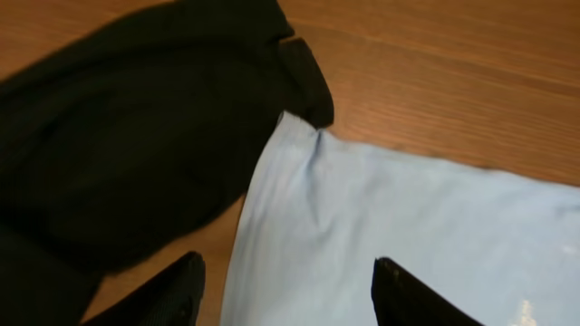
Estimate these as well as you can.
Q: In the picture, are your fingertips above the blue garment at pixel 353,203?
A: No.
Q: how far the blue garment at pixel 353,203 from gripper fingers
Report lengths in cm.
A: My estimate: 16.2 cm.
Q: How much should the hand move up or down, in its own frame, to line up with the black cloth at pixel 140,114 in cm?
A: That's 0.9 cm up, gripper frame.
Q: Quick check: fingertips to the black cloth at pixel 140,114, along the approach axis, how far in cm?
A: 13.9 cm from the fingertips.
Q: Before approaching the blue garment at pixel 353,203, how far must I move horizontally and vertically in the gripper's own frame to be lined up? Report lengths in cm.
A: Move 5.3 cm right and 6.7 cm down.
